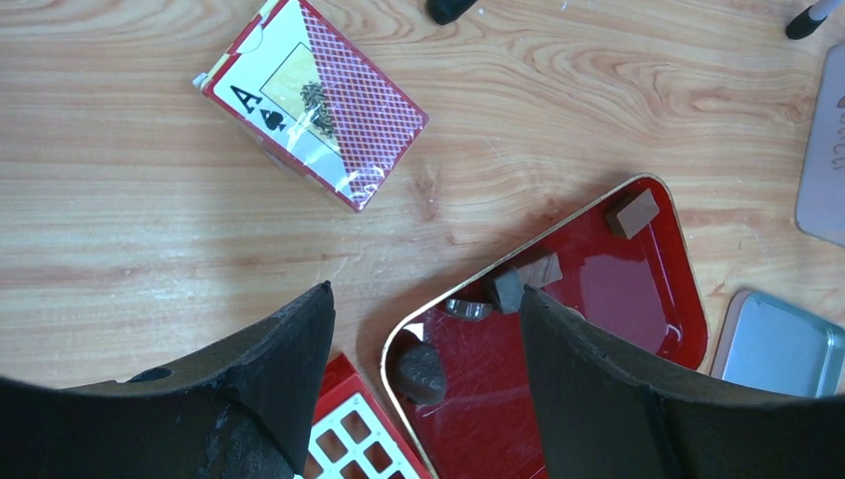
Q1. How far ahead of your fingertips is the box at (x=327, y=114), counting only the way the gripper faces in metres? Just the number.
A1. 0.099

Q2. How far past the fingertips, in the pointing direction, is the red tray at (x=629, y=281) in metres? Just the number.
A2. 0.099

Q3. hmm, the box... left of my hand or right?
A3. left

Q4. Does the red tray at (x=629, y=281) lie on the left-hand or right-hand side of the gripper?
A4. right

